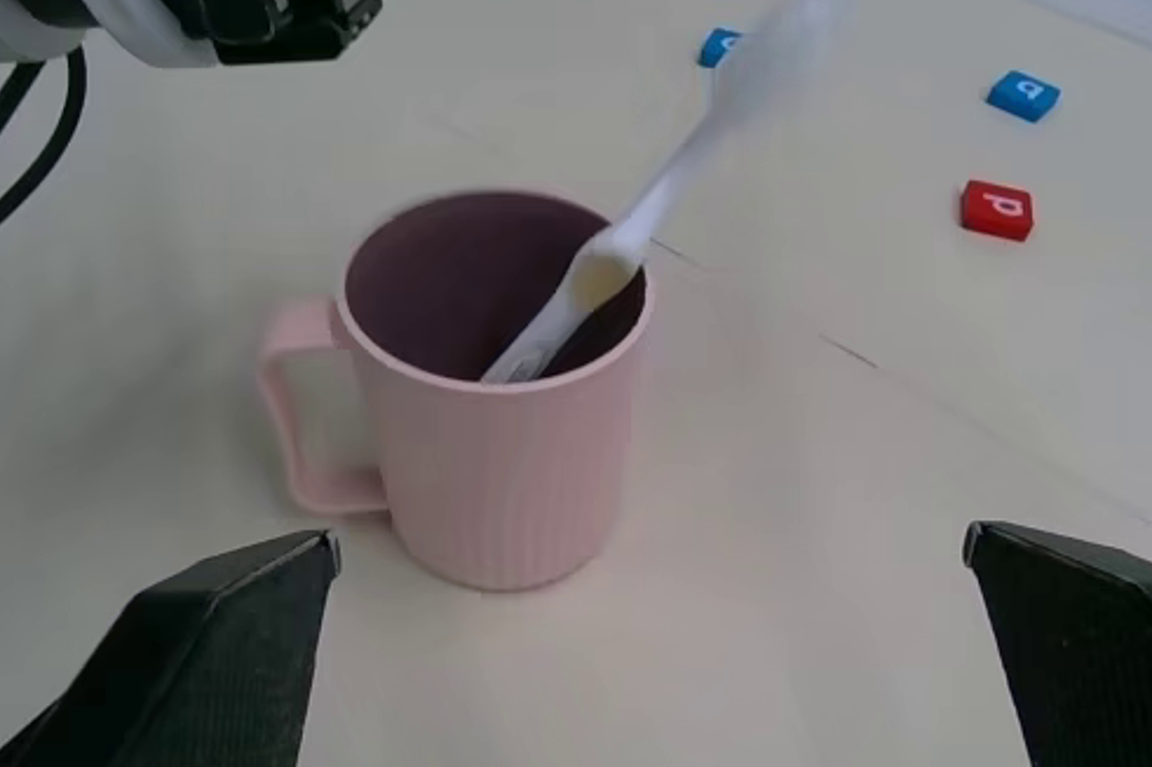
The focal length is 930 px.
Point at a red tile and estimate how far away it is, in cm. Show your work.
Pixel: (1000, 209)
Endpoints: (961, 203), (1032, 218)
Apparent size = sqrt((1032 - 961)**2 + (218 - 203)**2) = 73 px
Physical size ~ 3.3 cm
Distance = focal length * physical size / apparent size = 930 * 3.3 / 73 = 42.0 cm
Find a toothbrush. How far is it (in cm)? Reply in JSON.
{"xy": [655, 200], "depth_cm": 23.1}
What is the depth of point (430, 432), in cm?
23.1
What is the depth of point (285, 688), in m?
0.088
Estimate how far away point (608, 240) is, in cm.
22.5
